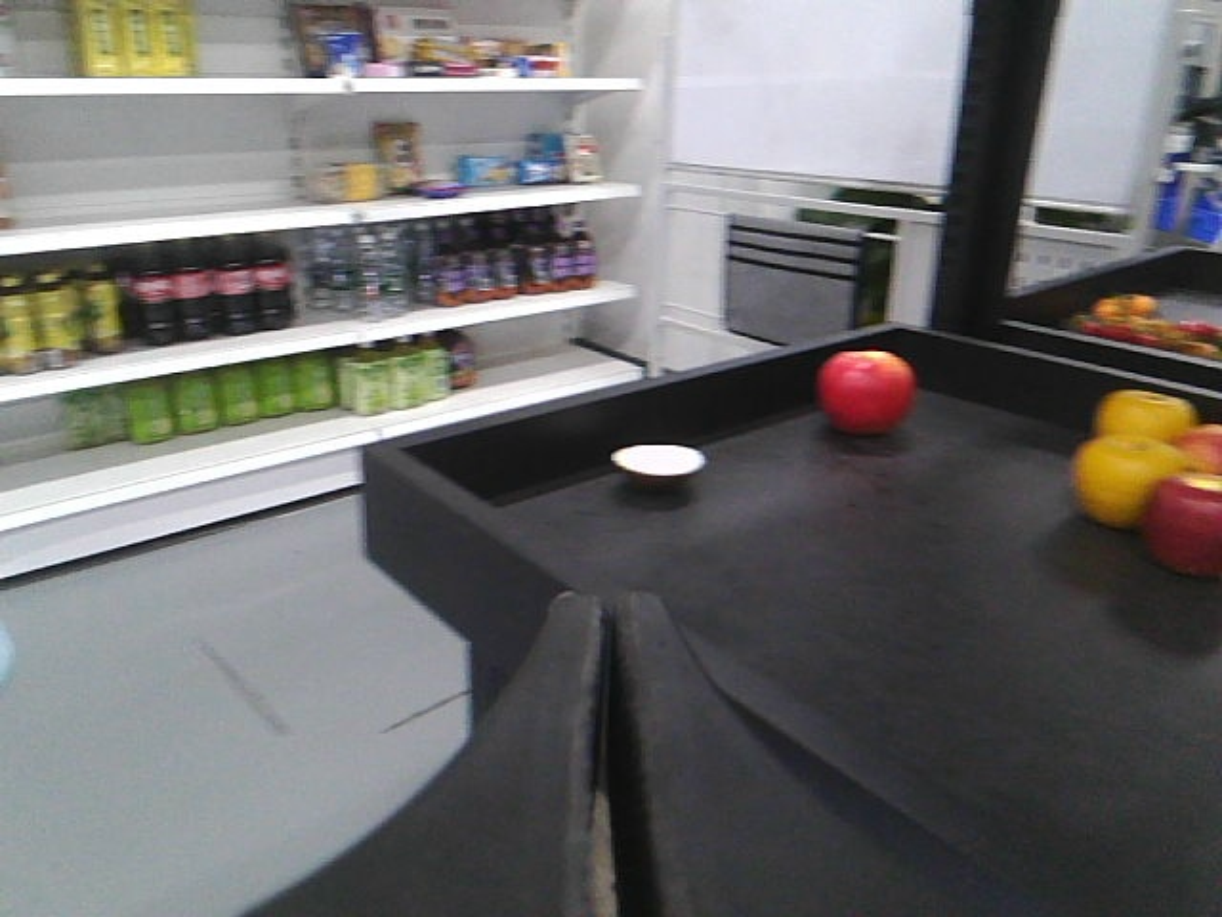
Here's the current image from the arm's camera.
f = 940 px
From where this photo was taken, how far away is the apple? Reply in plain English.
The camera is separated from the apple by 38.8 inches.
How wide must the gripper open to fit around the apple? Reply in plain English.
Width-wise, the apple comes in at 3.9 inches.
